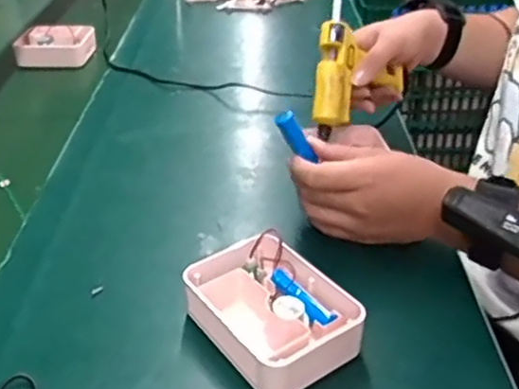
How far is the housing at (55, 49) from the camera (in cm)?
108.2
